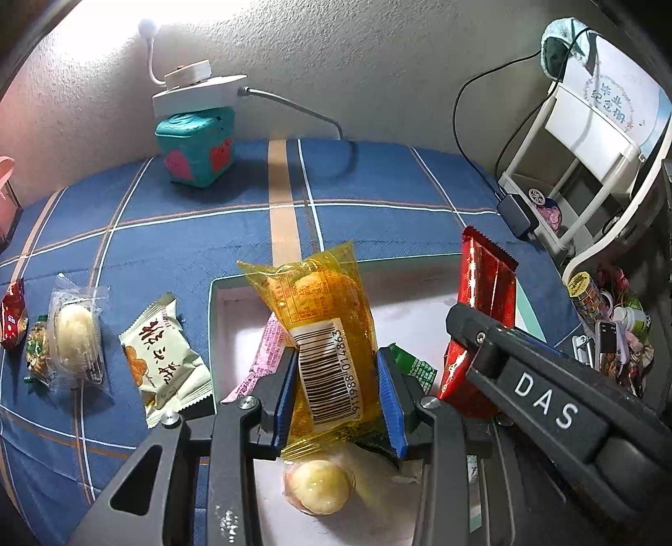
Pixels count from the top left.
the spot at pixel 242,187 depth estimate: 271 mm
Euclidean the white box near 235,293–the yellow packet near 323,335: 111 mm
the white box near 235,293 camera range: 186 mm
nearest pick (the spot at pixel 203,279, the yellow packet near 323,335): the yellow packet near 323,335
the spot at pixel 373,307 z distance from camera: 216 mm
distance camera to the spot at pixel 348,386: 101 mm
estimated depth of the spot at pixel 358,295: 119 mm
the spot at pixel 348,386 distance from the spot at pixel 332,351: 17 mm
